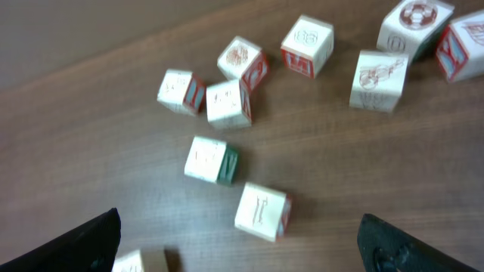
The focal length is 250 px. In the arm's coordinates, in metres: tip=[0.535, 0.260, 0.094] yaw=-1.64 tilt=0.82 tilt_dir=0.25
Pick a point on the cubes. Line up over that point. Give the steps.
Cubes: pixel (261, 211)
Where the gripper would land: (276, 223)
Gap right in the picture ≈ -0.010 m
Gap up in the picture ≈ 0.007 m
Picture right, in the arm's axes = (cos(yaw), sin(yaw)) = (cos(-1.64), sin(-1.64)) = (-0.069, -0.998)
Picture up, in the arm's axes = (-sin(yaw), cos(yaw)) = (0.998, -0.069)
Move = gap right × picture right + gap up × picture up = -0.010 × (-0.069, -0.998) + 0.007 × (0.998, -0.069) = (0.008, 0.009) m
Goal = tip + move = (0.535, 0.260) + (0.008, 0.009) = (0.543, 0.269) m
Distance to move = √(0.008² + 0.009²) = 0.012 m
Lined up before the move (within 0.02 m)? 0.012 < 0.02, so yes
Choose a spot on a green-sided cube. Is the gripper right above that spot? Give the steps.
Green-sided cube: pixel (210, 160)
Where the gripper would land: (276, 223)
Gap right in the picture ≈ -0.048 m
Gap up in the picture ≈ 0.046 m
Picture right, in the arm's axes = (cos(yaw), sin(yaw)) = (cos(-1.64), sin(-1.64)) = (-0.069, -0.998)
Picture up, in the arm's axes = (-sin(yaw), cos(yaw)) = (0.998, -0.069)
Move = gap right × picture right + gap up × picture up = -0.048 × (-0.069, -0.998) + 0.046 × (0.998, -0.069) = (0.049, 0.045) m
Goal = tip + move = (0.535, 0.260) + (0.049, 0.045) = (0.584, 0.305) m
Distance to move = √(0.049² + 0.045²) = 0.067 m
Lined up (within 0.02 m)? 0.067 ≥ 0.02, so no
